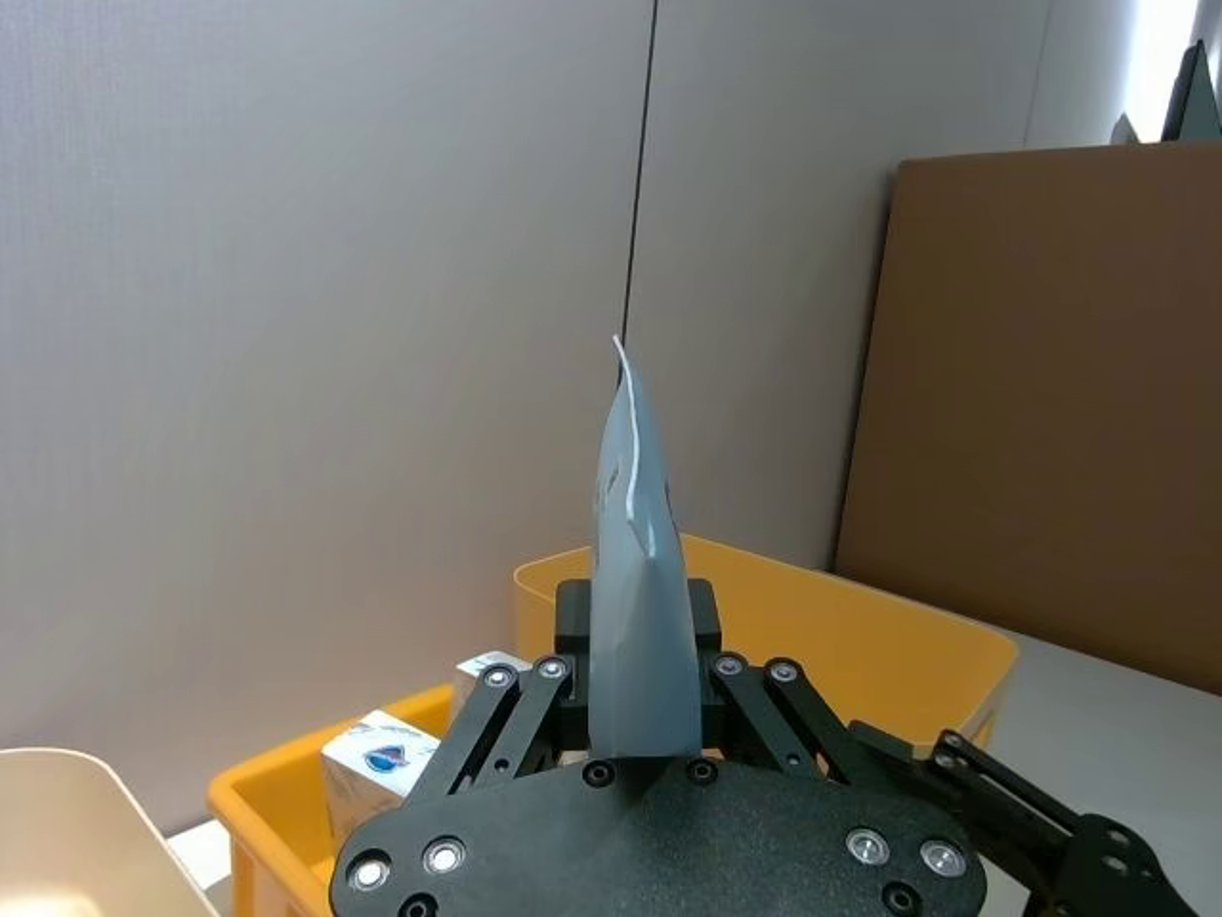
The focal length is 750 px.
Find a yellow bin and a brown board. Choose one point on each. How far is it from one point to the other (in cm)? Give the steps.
Yellow bin: pixel (905, 667), depth ≈ 54.1 cm
Brown board: pixel (1037, 469), depth ≈ 80.9 cm
Offset in the image plane ≈ 28.7 cm
Depth offset = 80.9 - 54.1 = 26.8 cm
Distance = sqrt(offset in the image plane^2 + depth offset^2) = sqrt(28.7^2 + 26.8^2) = 39.3 cm
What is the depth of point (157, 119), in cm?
33.7
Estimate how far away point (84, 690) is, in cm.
36.4
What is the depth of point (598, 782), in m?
0.136
